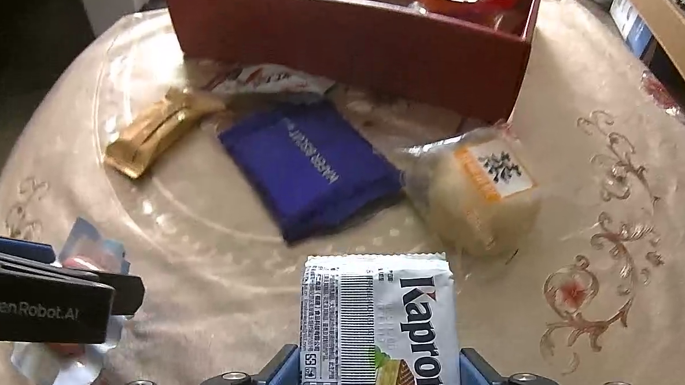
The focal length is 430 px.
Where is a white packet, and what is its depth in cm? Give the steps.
Position in the image: (378, 330)
Edge pixels: (301, 348), (457, 345)
Apparent size = sqrt((457 - 301)^2 + (348 - 345)^2) = 156 px
Physical size: about 4.6 cm
Distance = focal length * physical size / apparent size = 430 * 4.6 / 156 = 12.7 cm
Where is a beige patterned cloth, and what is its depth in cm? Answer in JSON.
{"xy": [642, 278], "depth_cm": 21.6}
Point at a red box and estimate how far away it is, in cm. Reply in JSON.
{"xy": [433, 59], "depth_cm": 24.4}
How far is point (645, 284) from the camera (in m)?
0.214
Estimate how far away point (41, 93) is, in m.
0.549
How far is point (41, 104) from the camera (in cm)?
29.1
